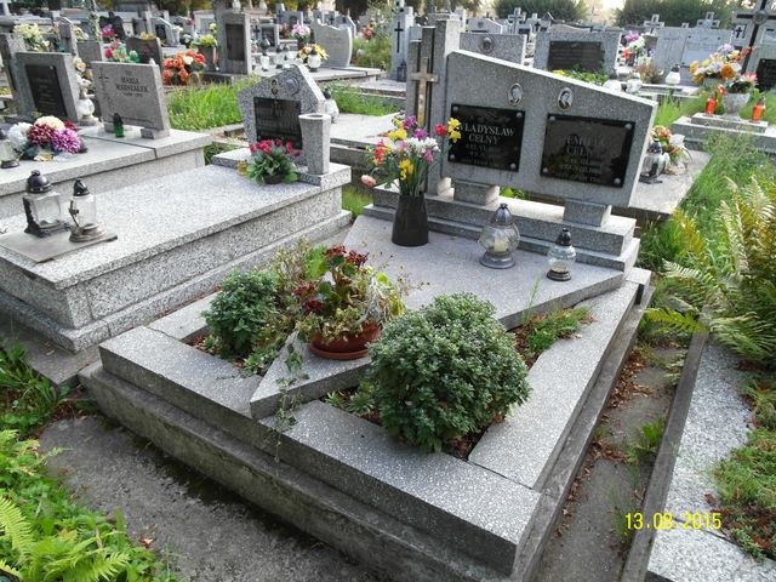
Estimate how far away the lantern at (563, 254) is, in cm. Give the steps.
Opposite edges: (567, 227), (555, 281)
Actual size ~ 25.6 cm
Size in the image = sqrt((567 - 555)**2 + (281 - 227)**2) = 55 px
Focal length ~ 540 px
Depth = focal length * actual size / size in the image = 540 * 25.6 / 55 = 251.3 cm
